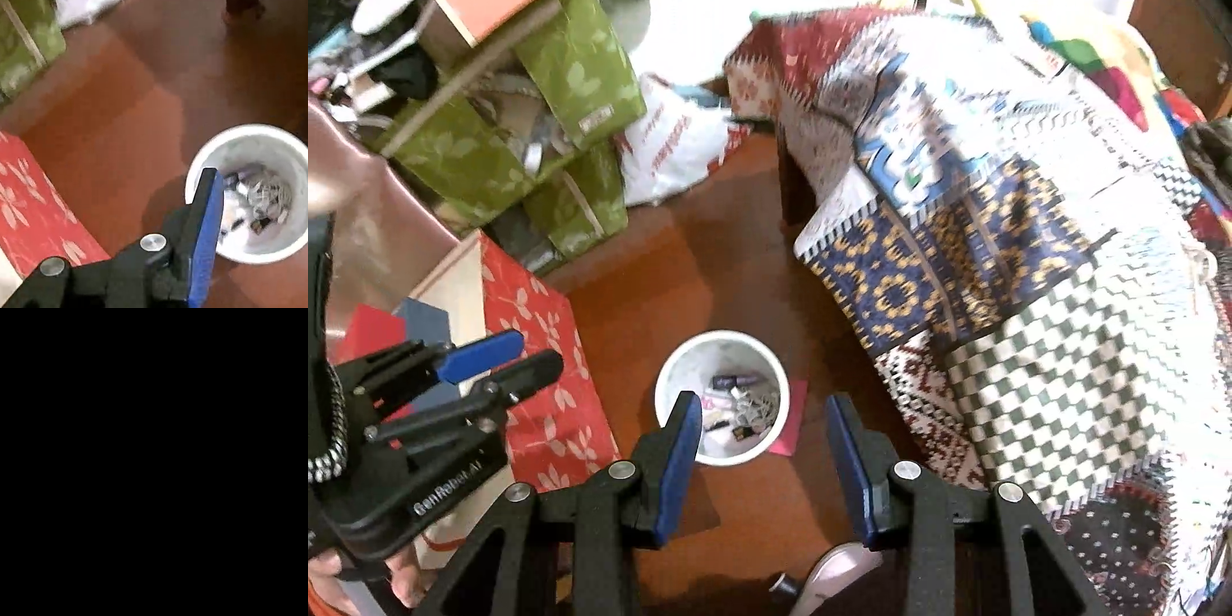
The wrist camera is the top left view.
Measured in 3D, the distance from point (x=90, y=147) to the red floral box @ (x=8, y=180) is 24 centimetres.
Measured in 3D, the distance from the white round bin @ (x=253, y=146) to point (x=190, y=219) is 43 centimetres.
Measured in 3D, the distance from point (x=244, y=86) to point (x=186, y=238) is 63 centimetres.
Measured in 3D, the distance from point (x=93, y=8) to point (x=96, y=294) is 77 centimetres.
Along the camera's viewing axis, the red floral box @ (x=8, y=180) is 49 centimetres out.
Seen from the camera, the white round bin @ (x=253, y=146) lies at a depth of 50 centimetres.
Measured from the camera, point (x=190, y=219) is 10 centimetres away.
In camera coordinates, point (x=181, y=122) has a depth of 68 centimetres.
